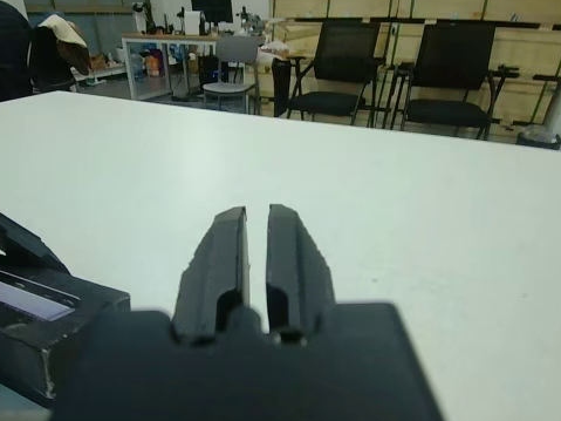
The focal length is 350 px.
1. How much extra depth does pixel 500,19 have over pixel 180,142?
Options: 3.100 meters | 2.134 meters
2.134 meters
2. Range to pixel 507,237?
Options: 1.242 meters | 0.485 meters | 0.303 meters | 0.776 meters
0.303 meters
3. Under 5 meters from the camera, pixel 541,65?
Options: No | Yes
Yes
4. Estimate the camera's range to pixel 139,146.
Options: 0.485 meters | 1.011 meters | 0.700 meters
0.485 meters
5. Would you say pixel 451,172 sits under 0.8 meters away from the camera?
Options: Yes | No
Yes
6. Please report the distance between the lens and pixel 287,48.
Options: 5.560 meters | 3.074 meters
3.074 meters
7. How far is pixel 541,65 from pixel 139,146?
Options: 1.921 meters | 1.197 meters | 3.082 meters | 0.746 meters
3.082 meters
